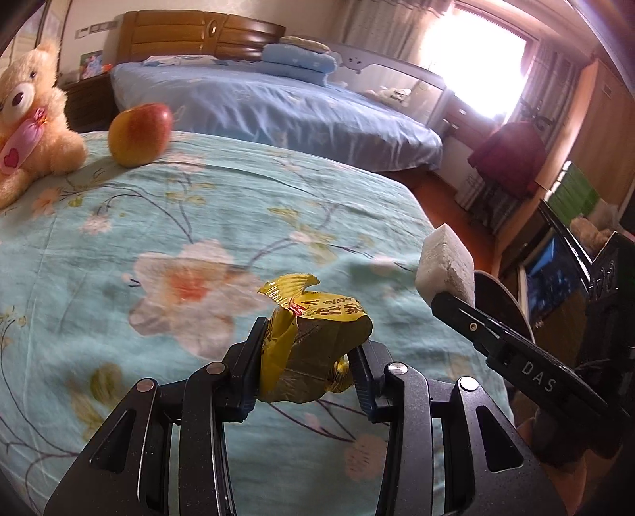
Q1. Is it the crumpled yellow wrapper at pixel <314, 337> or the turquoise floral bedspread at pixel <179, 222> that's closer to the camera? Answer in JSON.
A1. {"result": "crumpled yellow wrapper"}

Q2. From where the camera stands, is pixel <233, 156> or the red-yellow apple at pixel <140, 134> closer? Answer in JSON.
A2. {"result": "red-yellow apple at pixel <140, 134>"}

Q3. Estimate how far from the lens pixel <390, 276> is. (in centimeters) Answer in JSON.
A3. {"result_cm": 22.3}

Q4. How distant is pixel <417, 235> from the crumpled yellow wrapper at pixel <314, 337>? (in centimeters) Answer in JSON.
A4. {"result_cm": 27.3}

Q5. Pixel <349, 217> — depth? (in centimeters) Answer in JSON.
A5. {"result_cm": 28.5}

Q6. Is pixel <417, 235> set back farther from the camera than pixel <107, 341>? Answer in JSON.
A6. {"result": true}

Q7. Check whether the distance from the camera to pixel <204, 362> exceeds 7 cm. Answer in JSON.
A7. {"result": true}

